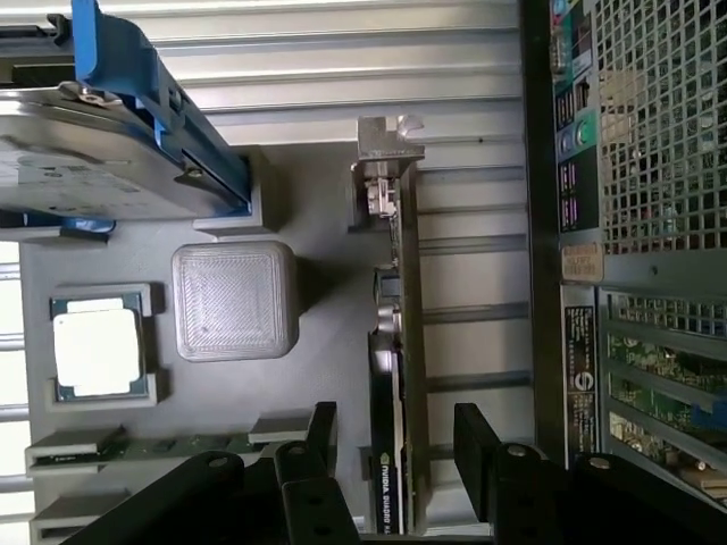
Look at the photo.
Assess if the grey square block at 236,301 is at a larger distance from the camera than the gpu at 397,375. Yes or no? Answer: no
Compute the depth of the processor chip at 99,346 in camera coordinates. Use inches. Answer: 8.9 in
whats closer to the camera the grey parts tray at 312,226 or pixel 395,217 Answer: pixel 395,217
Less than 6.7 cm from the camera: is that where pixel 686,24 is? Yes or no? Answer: no
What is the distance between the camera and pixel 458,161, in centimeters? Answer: 25.4 cm
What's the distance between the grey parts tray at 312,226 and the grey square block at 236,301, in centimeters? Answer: 14.4 cm
